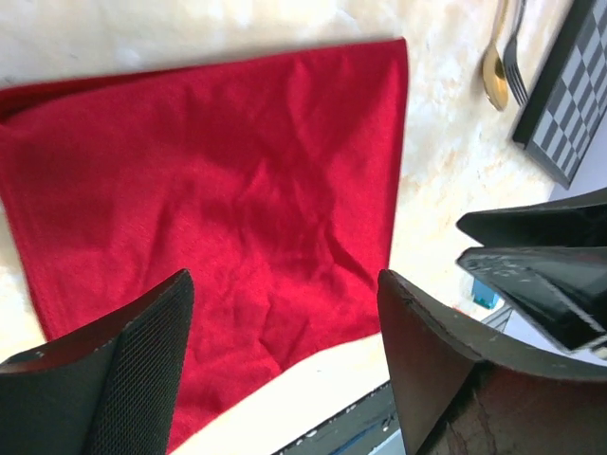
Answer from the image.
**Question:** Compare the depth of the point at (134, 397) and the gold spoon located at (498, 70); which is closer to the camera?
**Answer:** The point at (134, 397)

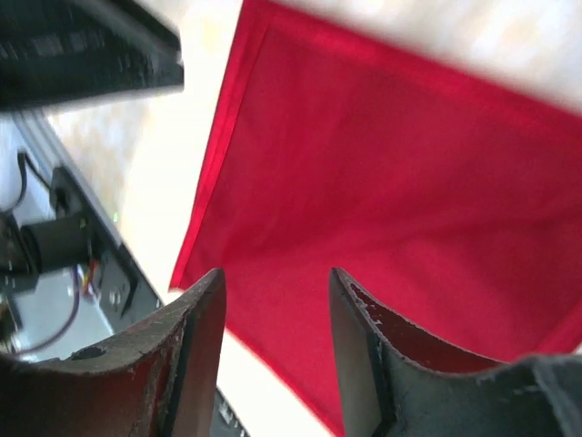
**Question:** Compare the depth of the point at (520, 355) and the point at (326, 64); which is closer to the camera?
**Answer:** The point at (520, 355)

